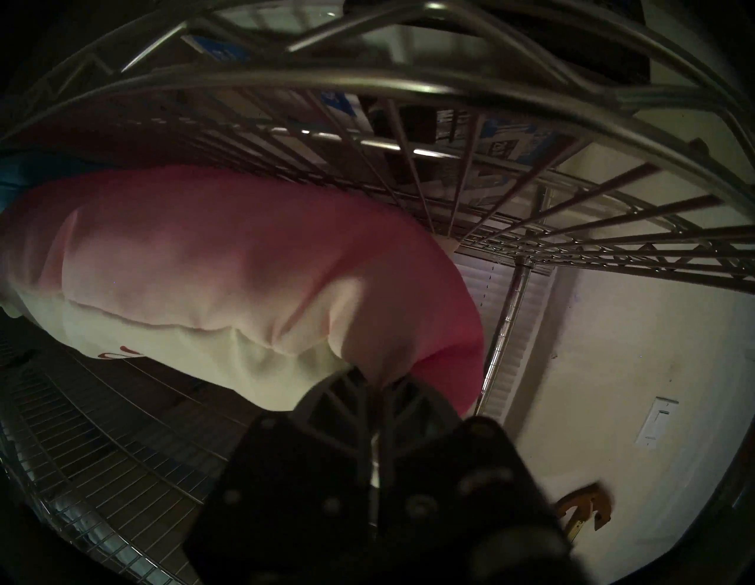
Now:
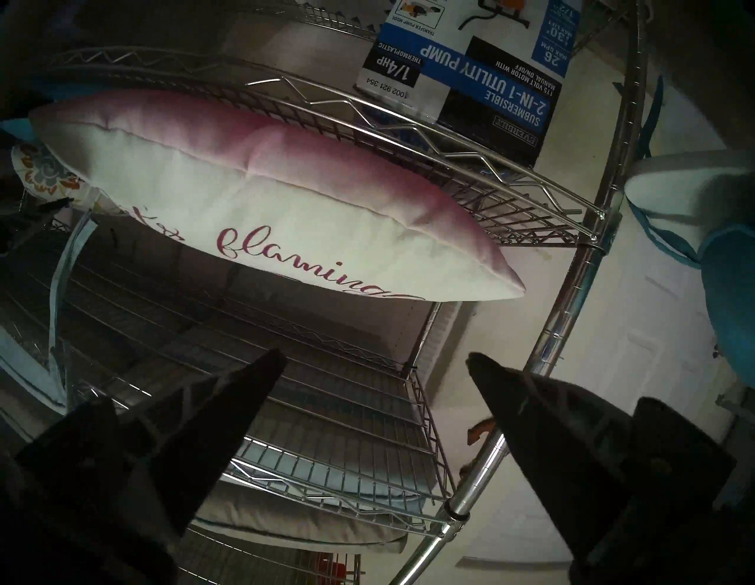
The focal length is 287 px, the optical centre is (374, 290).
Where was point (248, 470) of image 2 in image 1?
out of view
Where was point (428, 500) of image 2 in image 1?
out of view
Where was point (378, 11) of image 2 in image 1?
out of view
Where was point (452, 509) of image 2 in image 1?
out of view
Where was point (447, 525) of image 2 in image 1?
out of view
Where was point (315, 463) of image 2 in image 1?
out of view
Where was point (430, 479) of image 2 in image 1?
out of view
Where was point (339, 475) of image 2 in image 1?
out of view
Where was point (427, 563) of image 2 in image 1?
out of view
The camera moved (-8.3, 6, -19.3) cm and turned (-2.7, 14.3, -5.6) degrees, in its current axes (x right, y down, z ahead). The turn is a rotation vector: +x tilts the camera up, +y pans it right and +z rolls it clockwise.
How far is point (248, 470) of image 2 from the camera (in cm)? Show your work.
In image 1: out of view, so can't triangulate
Depth by eye ≈ 28.4 cm
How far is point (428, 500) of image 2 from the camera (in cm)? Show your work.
In image 1: out of view, so can't triangulate
Depth by eye ≈ 34.0 cm
